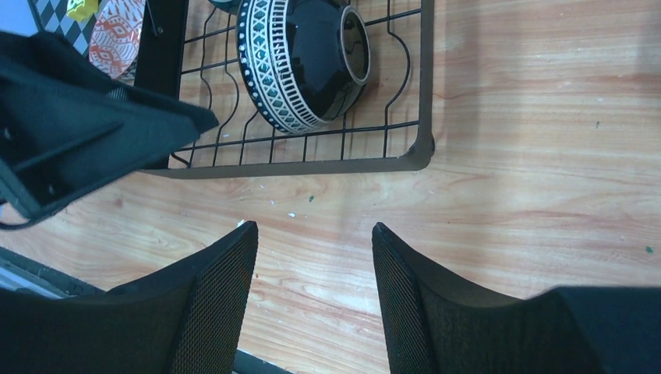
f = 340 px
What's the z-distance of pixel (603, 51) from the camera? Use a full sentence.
The distance between the lens and pixel (603, 51) is 0.221 metres.
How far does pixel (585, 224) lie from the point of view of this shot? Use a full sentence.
Pixel (585, 224) lies at roughly 0.213 metres from the camera.
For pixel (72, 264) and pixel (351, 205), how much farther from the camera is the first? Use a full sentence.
In this image, pixel (72, 264) is behind pixel (351, 205) by roughly 0.190 metres.
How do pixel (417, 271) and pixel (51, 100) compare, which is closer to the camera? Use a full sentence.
Measured from the camera, the closer of pixel (417, 271) and pixel (51, 100) is pixel (417, 271).
